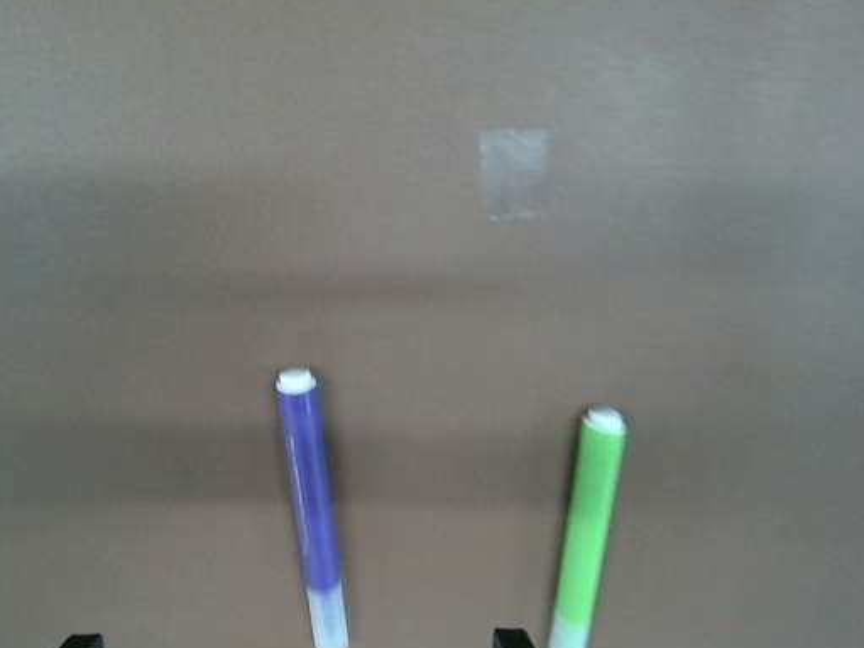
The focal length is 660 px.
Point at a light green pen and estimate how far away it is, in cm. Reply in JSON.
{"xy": [602, 432], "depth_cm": 25.6}
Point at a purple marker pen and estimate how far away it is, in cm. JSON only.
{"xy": [298, 396], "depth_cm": 24.9}
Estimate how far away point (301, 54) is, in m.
0.218
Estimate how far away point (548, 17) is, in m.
0.215
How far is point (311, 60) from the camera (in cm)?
21.9
